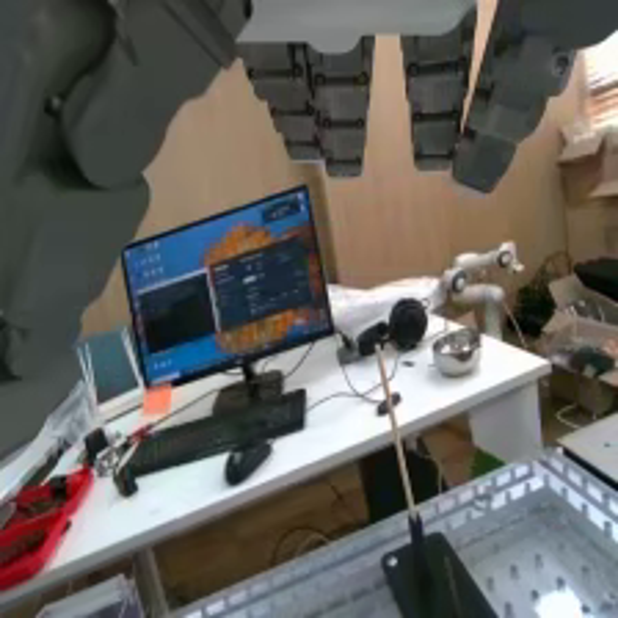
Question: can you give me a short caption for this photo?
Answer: robot hand above a cluttered computer desk

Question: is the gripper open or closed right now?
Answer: the gripper looks open, with its fingers extended and not holding anything.

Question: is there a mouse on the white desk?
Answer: yes, a black one

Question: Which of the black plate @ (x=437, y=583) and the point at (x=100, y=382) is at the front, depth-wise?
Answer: The black plate @ (x=437, y=583).

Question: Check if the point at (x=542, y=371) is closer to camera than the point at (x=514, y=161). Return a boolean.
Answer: True

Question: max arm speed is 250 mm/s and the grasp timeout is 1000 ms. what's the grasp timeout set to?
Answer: 1000 ms

